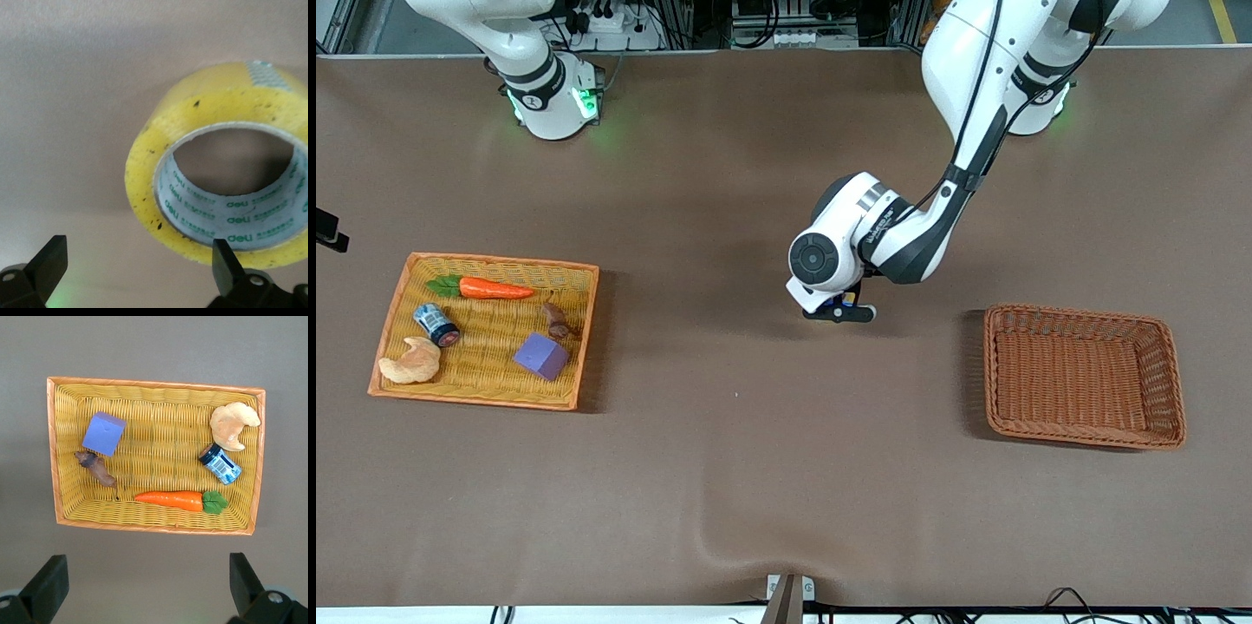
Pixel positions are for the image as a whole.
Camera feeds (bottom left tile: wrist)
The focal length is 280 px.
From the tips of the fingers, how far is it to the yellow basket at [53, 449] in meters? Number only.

0.404

